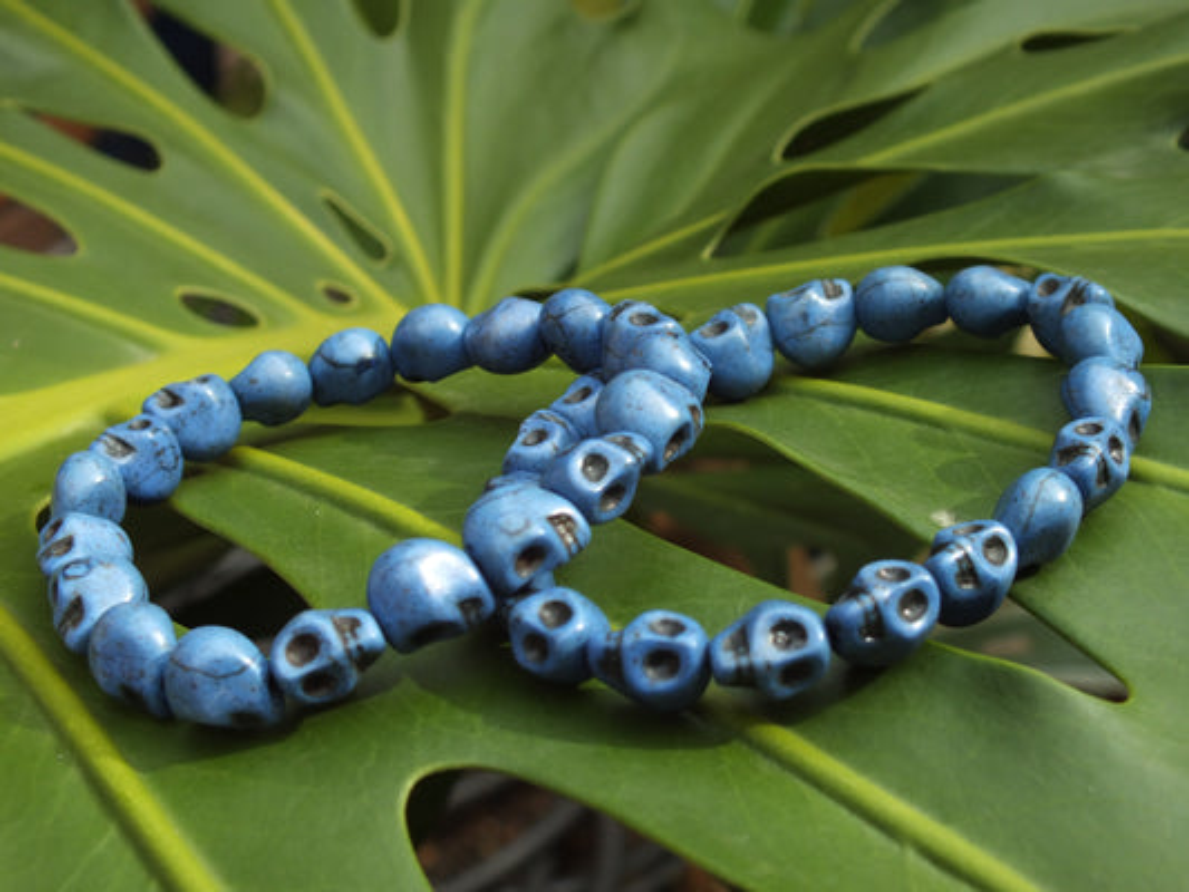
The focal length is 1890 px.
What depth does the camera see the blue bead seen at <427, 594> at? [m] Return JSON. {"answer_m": 0.165}
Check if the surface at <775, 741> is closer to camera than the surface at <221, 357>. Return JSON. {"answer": true}
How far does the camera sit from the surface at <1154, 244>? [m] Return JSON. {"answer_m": 0.209}
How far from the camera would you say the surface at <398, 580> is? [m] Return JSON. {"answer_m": 0.165}
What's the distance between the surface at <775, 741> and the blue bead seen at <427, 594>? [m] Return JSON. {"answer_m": 0.033}
